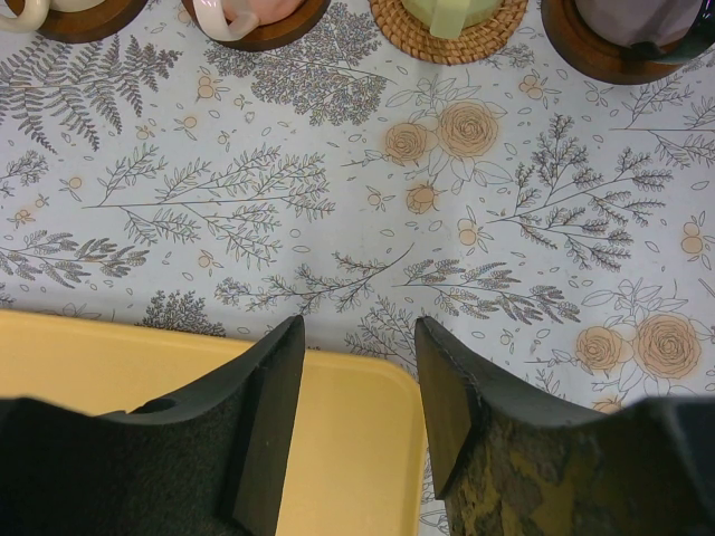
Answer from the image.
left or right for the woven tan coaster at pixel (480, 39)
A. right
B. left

A. right

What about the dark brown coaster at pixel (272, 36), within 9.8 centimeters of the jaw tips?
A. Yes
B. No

B. No

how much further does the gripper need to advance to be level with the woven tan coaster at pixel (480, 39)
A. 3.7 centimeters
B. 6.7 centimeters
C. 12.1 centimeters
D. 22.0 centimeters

D. 22.0 centimeters

